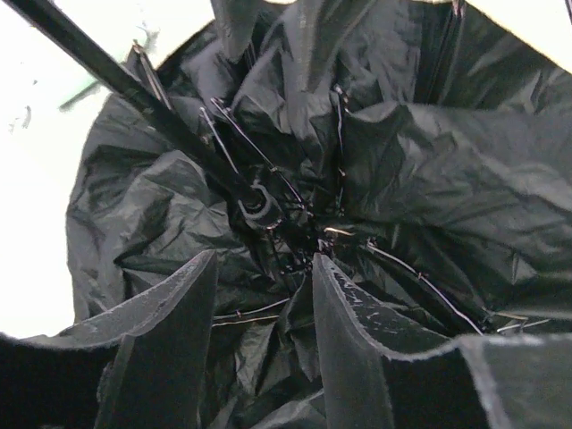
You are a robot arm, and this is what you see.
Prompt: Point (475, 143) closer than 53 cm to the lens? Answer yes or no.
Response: Yes.

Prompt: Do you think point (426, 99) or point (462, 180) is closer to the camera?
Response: Point (462, 180).

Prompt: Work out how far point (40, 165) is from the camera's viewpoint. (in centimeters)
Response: Approx. 52.0 cm.

